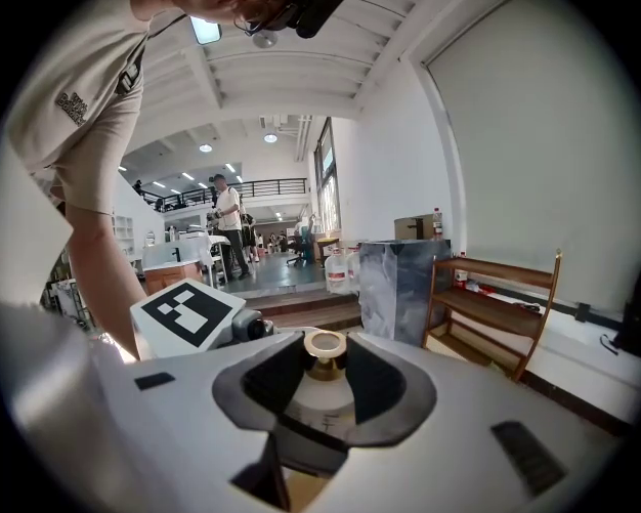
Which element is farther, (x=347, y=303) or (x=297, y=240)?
(x=297, y=240)

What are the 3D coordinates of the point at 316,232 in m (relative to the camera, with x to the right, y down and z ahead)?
(-0.089, -0.578, 3.772)

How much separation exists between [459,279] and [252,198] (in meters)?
7.475

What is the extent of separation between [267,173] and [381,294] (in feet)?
23.437

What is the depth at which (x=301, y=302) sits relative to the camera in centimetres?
167.8

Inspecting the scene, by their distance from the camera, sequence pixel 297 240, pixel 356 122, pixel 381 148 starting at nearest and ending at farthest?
pixel 381 148 < pixel 356 122 < pixel 297 240

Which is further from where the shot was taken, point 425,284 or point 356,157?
point 356,157

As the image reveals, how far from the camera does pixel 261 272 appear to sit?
2.939 m

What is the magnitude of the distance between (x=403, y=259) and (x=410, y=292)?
0.734ft

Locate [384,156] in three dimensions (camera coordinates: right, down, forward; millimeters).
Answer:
(759, -1206, 1587)

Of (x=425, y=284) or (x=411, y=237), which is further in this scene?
(x=411, y=237)

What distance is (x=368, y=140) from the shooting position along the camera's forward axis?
1.855 metres

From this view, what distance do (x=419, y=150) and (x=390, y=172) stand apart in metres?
0.483

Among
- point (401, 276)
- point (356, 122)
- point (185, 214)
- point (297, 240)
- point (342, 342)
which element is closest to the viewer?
point (342, 342)

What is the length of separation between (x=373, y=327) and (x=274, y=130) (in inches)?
296.06

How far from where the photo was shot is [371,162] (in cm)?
191.0

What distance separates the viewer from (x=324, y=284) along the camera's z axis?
2.082 metres

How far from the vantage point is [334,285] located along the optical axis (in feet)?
6.043

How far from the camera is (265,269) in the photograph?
10.545 ft

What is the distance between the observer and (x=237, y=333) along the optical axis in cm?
10.8

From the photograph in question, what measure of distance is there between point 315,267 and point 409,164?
7.689 feet

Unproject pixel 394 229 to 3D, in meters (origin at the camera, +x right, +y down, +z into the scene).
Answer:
(0.822, -0.297, 1.605)

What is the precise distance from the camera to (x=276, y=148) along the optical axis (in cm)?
607.6
